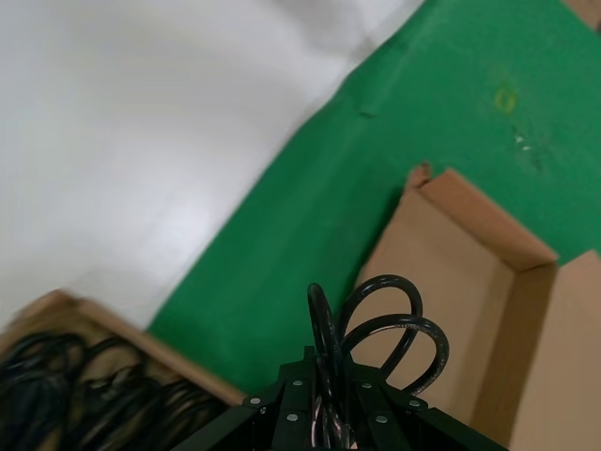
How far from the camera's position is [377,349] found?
0.37 meters

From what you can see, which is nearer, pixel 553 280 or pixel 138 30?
pixel 138 30

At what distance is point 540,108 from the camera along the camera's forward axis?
1.855 feet

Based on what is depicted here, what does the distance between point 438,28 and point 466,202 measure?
28.2 centimetres

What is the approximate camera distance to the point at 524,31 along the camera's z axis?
23.62 inches

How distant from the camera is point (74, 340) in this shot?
281mm

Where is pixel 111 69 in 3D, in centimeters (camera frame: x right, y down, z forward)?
(-18.9, -15.7, 36.1)

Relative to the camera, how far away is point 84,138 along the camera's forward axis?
33.7 centimetres

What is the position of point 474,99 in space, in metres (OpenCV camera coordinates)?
(0.245, -0.183, 0.520)

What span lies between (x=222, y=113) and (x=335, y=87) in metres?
0.15

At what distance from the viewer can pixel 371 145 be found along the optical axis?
438 millimetres

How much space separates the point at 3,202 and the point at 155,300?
148 mm

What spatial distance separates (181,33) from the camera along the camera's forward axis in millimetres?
396

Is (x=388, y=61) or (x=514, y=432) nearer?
(x=514, y=432)

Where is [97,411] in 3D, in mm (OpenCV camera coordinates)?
(-150, 134, 266)

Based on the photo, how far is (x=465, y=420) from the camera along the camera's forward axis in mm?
389

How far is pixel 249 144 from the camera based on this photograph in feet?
1.29

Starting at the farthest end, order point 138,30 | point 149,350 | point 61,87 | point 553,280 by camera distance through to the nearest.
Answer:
1. point 553,280
2. point 138,30
3. point 61,87
4. point 149,350

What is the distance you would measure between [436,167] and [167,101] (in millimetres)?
325

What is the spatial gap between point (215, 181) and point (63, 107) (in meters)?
0.15

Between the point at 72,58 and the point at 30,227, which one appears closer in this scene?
the point at 30,227

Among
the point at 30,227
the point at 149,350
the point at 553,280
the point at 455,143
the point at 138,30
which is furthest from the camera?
the point at 455,143

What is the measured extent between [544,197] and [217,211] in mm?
457
